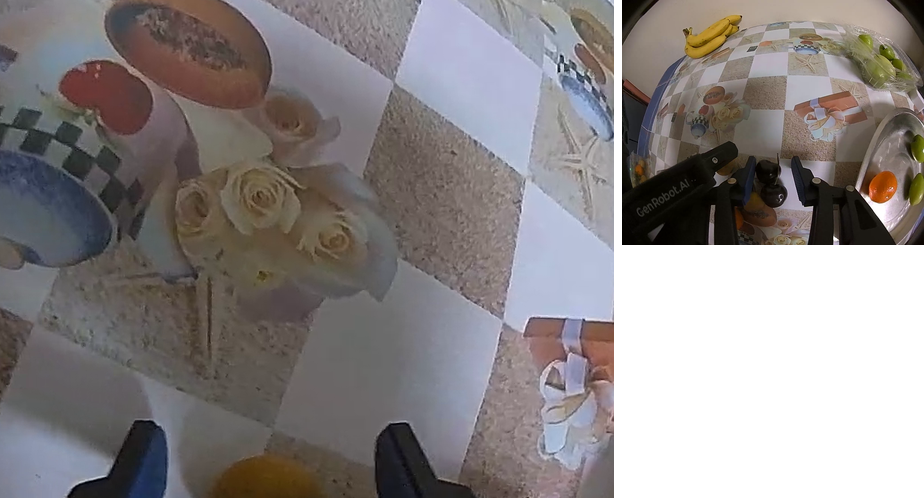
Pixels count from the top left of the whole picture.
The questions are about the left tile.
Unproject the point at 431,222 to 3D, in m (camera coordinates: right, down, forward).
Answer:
(0.041, -0.009, 0.178)

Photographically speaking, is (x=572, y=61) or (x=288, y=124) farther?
(x=572, y=61)

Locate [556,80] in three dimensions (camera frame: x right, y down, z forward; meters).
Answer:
(0.119, -0.081, 0.235)

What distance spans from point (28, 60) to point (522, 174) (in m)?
0.179

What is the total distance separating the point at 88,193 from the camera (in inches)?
5.18

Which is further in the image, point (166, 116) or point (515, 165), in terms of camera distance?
point (515, 165)

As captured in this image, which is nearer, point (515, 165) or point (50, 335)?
point (50, 335)

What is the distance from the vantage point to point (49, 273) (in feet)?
0.405

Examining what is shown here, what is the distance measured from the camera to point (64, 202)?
0.129 metres

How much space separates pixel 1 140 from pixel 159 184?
0.145 ft

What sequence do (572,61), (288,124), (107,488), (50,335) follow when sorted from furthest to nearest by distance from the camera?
(572,61) → (288,124) → (50,335) → (107,488)

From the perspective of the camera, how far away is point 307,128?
165mm

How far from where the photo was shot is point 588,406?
0.196 m

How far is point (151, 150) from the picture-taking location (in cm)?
14.1

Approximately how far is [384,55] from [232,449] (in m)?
0.141

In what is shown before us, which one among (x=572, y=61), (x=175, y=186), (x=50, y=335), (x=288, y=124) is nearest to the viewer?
(x=50, y=335)

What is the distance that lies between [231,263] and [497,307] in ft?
0.314

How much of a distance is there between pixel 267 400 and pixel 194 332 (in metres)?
0.026

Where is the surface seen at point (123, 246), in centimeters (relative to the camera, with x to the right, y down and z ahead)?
(-4.6, -0.1, 13.3)

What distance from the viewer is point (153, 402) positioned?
12.7 cm

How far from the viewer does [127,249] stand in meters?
0.133

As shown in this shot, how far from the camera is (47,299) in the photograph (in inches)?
4.79

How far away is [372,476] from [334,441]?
1.7 centimetres
